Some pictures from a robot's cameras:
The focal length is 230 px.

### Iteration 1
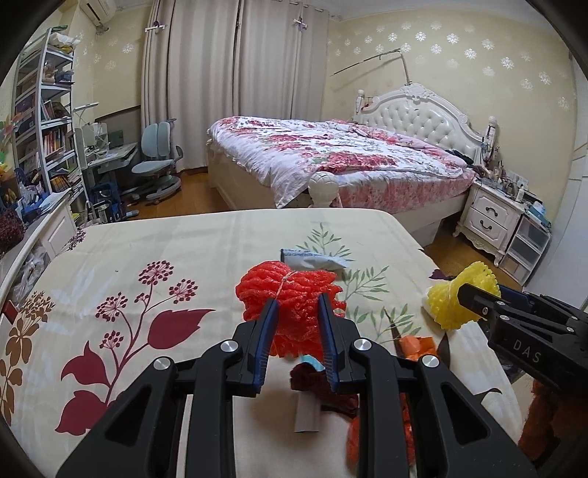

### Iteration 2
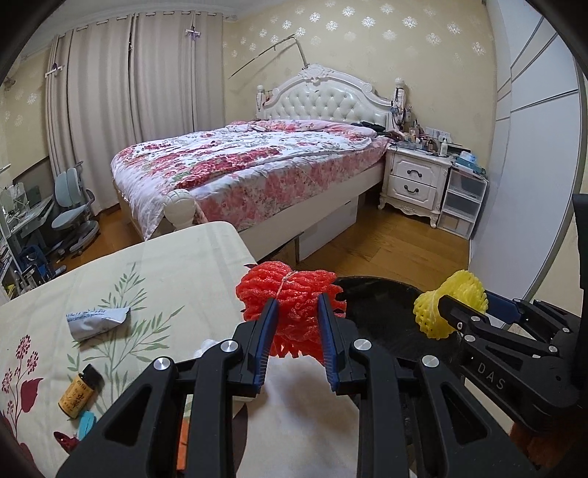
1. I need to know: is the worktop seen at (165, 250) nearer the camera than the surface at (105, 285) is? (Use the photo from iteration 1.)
No.
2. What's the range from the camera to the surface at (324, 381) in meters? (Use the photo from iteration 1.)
Depth: 0.152 m.
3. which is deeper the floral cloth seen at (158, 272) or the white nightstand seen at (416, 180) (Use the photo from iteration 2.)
I'd go with the white nightstand.
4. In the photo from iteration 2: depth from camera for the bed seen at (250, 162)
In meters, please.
Roughly 0.785 m.
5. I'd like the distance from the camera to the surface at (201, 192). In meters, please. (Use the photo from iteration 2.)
Roughly 0.616 m from the viewpoint.
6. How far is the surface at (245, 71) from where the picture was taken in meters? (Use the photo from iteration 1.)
It's roughly 2.134 m from the lens.
